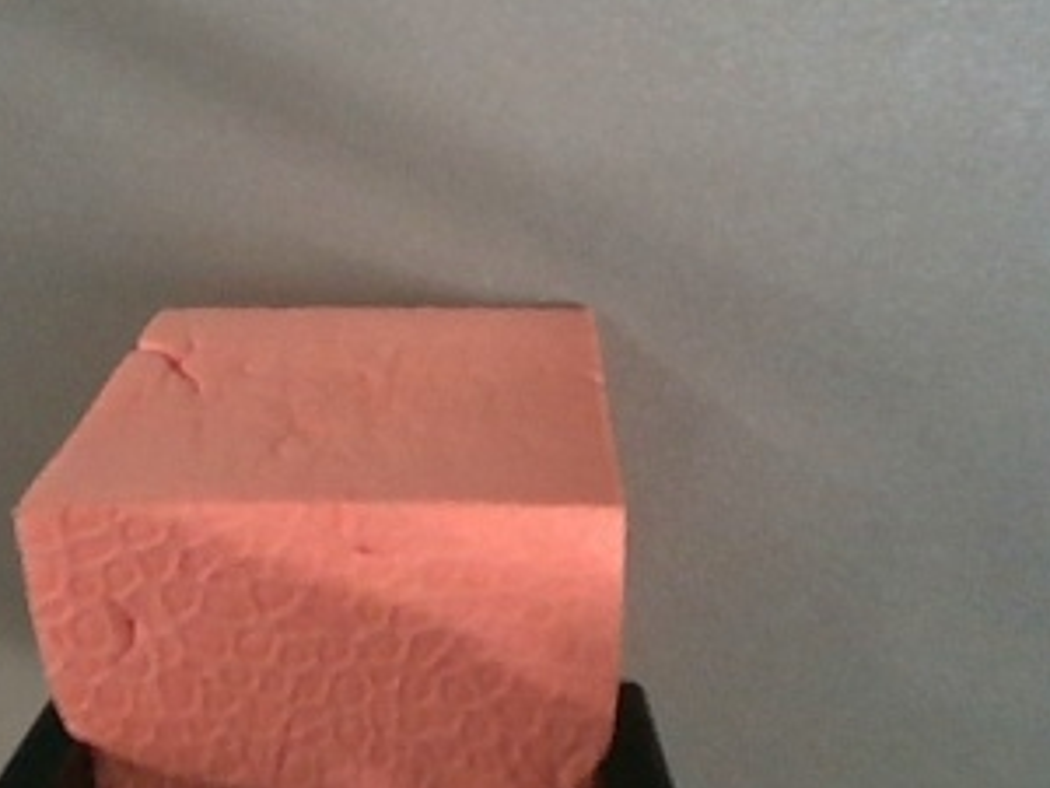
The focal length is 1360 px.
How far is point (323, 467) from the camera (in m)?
0.14
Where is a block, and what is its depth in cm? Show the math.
Location: (323, 534)
Edges: (47, 665), (617, 665)
Apparent size = 617 - 47 = 570 px
Physical size: about 5.7 cm
Distance from the camera = focal length * physical size / apparent size = 1360 * 5.7 / 570 = 13.6 cm
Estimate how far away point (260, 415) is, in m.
0.15
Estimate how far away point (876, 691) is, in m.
0.19
